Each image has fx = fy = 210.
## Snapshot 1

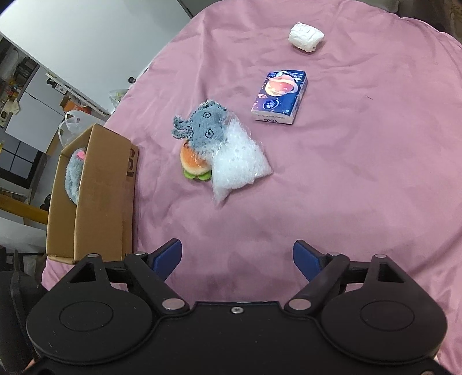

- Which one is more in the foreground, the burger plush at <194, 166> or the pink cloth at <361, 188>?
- the pink cloth
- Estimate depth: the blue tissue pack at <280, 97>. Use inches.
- 8.9 inches
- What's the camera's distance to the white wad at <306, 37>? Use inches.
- 9.3 inches
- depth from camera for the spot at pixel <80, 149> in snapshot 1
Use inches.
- 11.4 inches
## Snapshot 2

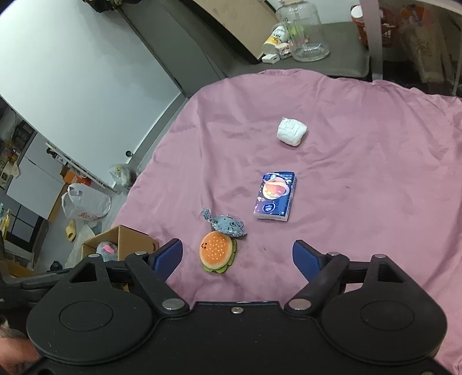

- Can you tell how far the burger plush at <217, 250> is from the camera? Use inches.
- 11.7 inches
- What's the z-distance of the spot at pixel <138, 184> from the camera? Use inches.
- 19.9 inches
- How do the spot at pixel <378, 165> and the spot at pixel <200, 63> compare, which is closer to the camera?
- the spot at pixel <378, 165>
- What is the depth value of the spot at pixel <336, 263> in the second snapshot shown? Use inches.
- 3.2 inches
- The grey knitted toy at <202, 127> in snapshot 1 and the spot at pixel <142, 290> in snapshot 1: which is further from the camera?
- the grey knitted toy at <202, 127> in snapshot 1
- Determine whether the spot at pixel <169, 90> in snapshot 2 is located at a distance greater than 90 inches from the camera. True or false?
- false
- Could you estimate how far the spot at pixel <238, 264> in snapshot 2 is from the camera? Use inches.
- 11.7 inches
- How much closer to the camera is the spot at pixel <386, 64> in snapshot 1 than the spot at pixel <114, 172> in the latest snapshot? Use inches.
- 38.9 inches
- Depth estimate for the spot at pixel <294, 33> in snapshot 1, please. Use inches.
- 9.5 inches
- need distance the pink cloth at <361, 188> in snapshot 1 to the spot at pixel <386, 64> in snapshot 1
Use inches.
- 7.1 inches
